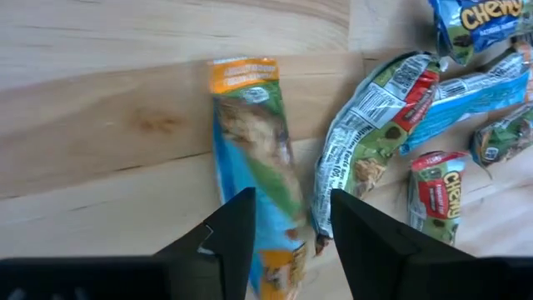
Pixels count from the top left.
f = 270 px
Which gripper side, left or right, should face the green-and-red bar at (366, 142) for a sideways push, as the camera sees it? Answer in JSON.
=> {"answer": "right"}
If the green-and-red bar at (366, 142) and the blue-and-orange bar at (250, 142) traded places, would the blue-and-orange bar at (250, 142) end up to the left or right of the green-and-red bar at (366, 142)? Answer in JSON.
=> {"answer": "right"}
